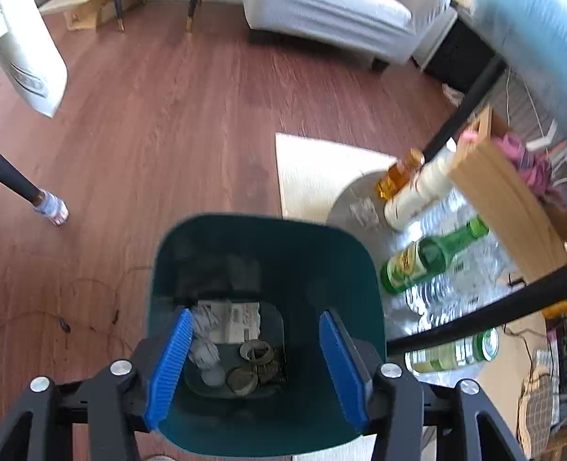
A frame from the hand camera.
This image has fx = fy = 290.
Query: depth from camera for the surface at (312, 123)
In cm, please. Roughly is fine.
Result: 79 centimetres
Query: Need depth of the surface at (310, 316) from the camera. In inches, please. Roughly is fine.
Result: 16 inches
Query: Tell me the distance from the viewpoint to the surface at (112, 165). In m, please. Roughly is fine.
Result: 0.56 metres
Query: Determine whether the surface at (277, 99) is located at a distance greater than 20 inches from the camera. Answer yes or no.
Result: yes
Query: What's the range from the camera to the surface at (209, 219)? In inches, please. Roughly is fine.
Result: 10 inches
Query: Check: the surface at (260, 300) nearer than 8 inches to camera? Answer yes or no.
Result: no
